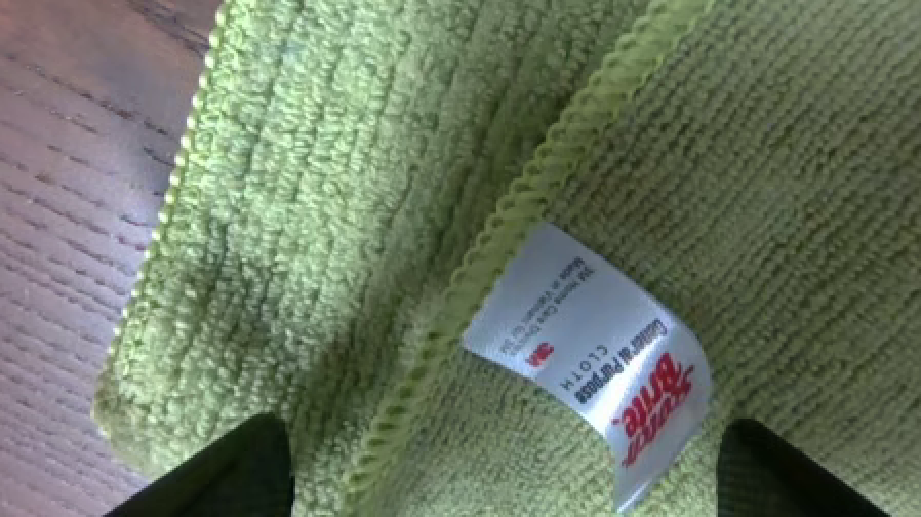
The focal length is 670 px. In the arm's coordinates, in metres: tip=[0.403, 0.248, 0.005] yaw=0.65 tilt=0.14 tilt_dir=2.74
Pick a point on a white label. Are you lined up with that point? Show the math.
White label: pixel (597, 364)
Going straight down, the gripper lands at: (500, 439)
Offset right in the picture: about 0.014 m
Offset up in the picture: about 0.016 m
Picture right, in the arm's axes = (cos(yaw), sin(yaw)) = (cos(0.65), sin(0.65)) = (0.796, 0.605)
Picture up, in the arm's axes = (-sin(yaw), cos(yaw)) = (-0.605, 0.796)
Move = offset right * picture right + offset up * picture up = 0.014 * (0.796, 0.605) + 0.016 * (-0.605, 0.796) = (0.001, 0.021) m
New position = tip + move = (0.403, 0.248) + (0.001, 0.021) = (0.404, 0.269) m
Distance to move = sqrt(0.001^2 + 0.021^2) = 0.021 m
Lined up (within 0.02 m)? 0.021 >= 0.02, so no
